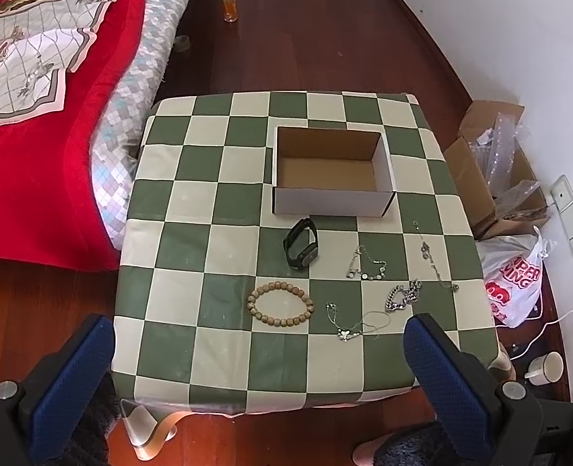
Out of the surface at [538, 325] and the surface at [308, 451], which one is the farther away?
The surface at [538, 325]
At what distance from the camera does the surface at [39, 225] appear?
22.8 inches
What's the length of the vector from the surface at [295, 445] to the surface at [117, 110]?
32.7 inches
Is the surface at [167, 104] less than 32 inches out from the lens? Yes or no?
Yes
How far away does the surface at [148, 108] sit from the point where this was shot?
26.6 inches
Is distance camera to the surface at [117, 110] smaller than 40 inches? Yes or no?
Yes
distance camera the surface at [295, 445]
28.5 inches
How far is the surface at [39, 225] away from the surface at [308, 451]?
30.6 inches
